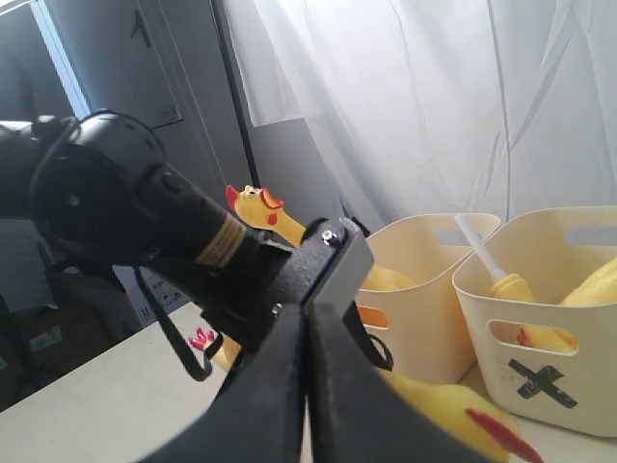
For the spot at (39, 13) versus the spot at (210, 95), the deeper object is the spot at (39, 13).
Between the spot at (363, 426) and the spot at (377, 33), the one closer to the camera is the spot at (363, 426).
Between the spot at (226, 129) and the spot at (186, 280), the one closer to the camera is the spot at (186, 280).
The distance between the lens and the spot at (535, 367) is 44.2 cm.
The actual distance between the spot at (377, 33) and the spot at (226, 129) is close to 94.3 cm.
